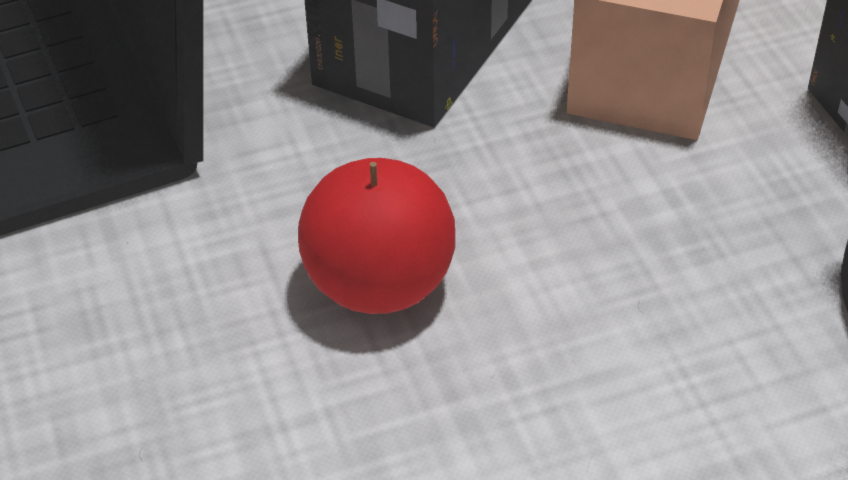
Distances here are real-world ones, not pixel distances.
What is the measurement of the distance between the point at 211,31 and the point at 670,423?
29.1 cm

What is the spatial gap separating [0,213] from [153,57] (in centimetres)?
9.1

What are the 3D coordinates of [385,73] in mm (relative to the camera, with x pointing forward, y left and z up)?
(668, 16, 70)

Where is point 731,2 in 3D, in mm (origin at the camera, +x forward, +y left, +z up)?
(682, -133, 103)

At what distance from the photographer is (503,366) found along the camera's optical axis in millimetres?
588

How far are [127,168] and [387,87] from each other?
4.52 inches

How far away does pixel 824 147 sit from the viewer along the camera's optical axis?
0.67 meters

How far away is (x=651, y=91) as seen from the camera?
65.8 cm

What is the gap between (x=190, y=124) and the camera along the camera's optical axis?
2.088 ft

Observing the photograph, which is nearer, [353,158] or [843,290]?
[843,290]

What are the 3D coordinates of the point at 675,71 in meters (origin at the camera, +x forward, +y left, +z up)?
(0.646, -0.103, 0.069)

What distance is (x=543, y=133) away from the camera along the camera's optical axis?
67.4 centimetres

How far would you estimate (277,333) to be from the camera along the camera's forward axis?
1.971 ft

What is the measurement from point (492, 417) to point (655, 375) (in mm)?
64

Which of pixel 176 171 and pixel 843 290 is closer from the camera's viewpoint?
pixel 843 290

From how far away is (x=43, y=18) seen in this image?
71.1cm

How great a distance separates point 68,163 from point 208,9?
0.12 meters

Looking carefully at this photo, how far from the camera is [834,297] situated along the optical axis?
609 millimetres

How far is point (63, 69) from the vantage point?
687 mm

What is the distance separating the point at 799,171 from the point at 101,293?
0.29m

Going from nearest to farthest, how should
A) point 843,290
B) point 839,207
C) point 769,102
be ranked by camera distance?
point 843,290 → point 839,207 → point 769,102

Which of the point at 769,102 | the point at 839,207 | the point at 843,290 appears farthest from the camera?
the point at 769,102

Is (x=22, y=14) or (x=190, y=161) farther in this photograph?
(x=22, y=14)
